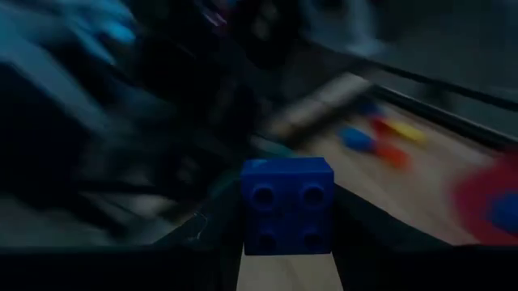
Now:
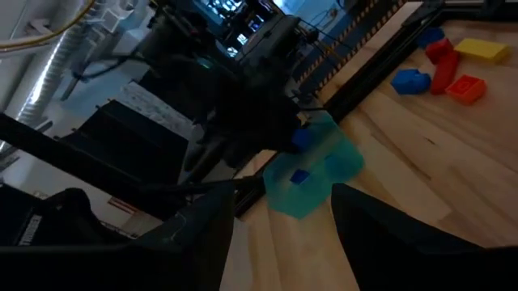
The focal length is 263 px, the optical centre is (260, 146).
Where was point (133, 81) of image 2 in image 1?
[36, 41]
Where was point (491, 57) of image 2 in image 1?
[414, 140]
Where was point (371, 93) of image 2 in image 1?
[319, 138]
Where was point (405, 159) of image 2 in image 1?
hidden
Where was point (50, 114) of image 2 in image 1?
out of view
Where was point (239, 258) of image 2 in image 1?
hidden
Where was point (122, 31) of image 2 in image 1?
out of view
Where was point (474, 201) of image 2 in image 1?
hidden
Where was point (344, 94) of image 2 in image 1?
[295, 132]
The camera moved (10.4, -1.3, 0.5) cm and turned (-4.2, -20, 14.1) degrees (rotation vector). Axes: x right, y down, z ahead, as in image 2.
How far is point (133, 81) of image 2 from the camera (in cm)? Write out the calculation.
In image 1: (36, 41)
Lens distortion: small
With the camera's turn undone = (36, 41) rotated by (4.2, 20, -14.1) degrees = (142, 80)
Shift in x = 142 - 133 = 9 px, too small to triangulate
Depth ≈ 450.8 cm
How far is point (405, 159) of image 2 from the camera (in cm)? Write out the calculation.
In image 1: hidden, so can't triangulate
Depth ≈ 38.9 cm
